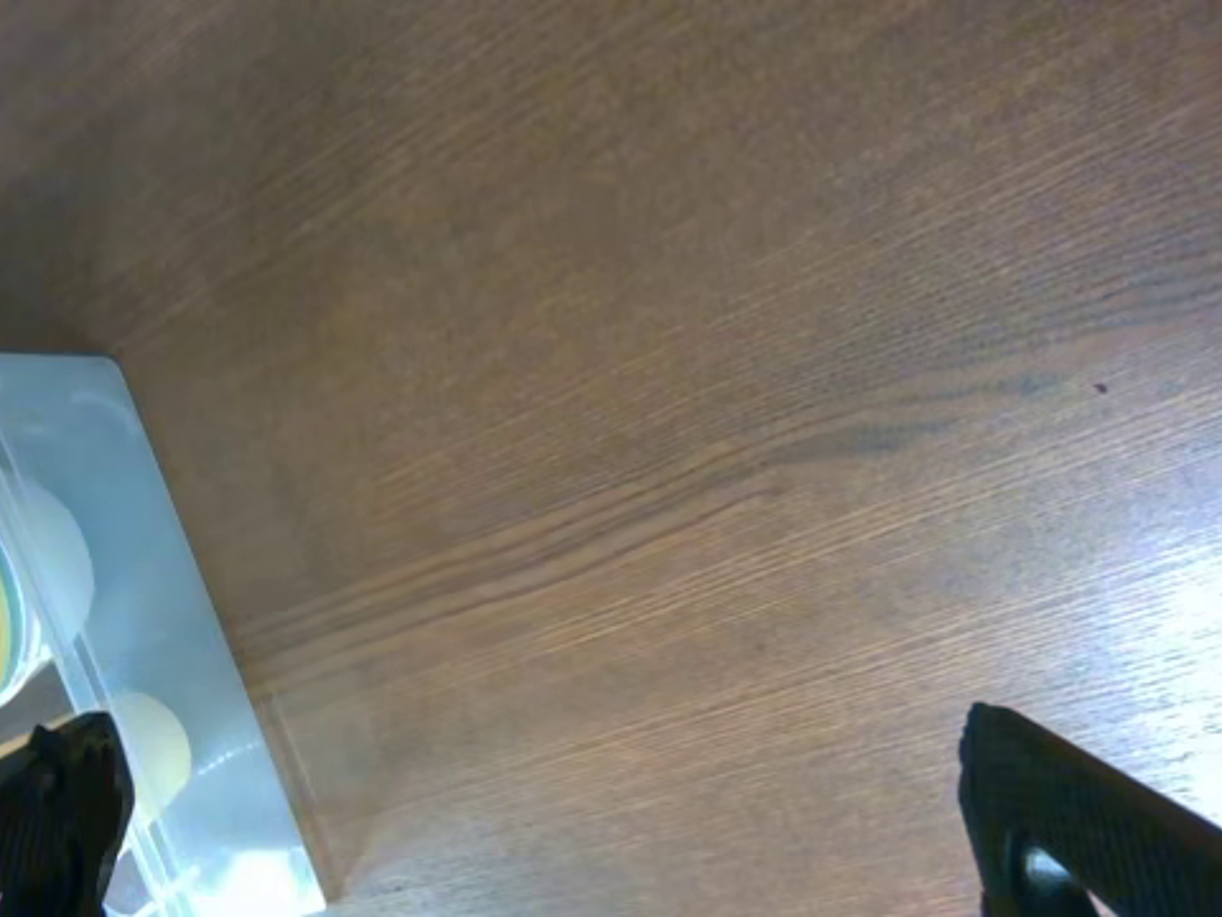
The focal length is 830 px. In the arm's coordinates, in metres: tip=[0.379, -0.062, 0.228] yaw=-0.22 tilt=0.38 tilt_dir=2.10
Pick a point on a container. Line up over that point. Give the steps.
Container: at (8, 429)
Spot straight below the gripper: (689, 458)
Gap right in the picture ≈ -0.244 m
Gap up in the picture ≈ 0.012 m
Picture right, in the arm's axes = (cos(yaw), sin(yaw)) = (cos(-0.22), sin(-0.22)) = (0.976, -0.218)
Picture up, in the arm's axes = (-sin(yaw), cos(yaw)) = (0.218, 0.976)
Move = gap right · picture right + gap up · picture up = -0.244 · (0.976, -0.218) + 0.012 · (0.218, 0.976) = (-0.236, 0.065) m
Goal = tip + move = (0.379, -0.062) + (-0.236, 0.065) = (0.143, 0.003) m
Length of the move = √((-0.236)² + 0.065²) = 0.245 m
Lined up already (within 0.02 m)? 0.245 ≥ 0.02, so no
